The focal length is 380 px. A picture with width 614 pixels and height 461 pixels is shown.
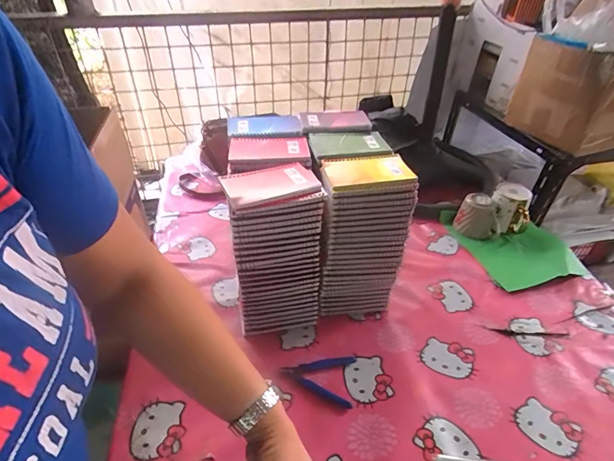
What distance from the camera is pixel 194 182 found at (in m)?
1.048

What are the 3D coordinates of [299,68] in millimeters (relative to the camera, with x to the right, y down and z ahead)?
(-22, -478, 1123)

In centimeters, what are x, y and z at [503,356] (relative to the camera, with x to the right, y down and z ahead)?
(33.2, 21.3, 64.6)

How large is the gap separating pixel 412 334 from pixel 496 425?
0.588 feet

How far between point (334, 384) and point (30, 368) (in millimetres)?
469

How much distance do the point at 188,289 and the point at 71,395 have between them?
0.547ft

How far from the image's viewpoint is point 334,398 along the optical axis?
58.4 centimetres

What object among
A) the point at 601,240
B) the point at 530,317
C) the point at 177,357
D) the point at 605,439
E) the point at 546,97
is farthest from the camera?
the point at 601,240

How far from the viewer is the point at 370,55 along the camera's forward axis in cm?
114.7

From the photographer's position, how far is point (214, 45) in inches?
40.34

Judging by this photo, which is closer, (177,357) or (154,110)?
(177,357)

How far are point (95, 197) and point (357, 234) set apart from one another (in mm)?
388

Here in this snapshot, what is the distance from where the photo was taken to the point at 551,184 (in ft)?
2.958

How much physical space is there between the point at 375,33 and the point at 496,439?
3.427 ft

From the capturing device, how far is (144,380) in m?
0.590

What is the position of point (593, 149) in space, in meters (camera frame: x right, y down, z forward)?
(0.642, -0.180, 0.854)

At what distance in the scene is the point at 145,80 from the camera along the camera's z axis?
103.9cm

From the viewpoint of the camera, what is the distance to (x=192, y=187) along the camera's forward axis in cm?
104.3

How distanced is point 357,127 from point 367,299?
32.0cm

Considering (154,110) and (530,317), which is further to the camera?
(154,110)

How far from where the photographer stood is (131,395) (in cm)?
57.5

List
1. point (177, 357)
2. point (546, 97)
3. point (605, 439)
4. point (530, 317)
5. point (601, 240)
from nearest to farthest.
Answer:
point (177, 357) → point (605, 439) → point (530, 317) → point (546, 97) → point (601, 240)

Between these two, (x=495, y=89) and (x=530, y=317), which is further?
(x=495, y=89)
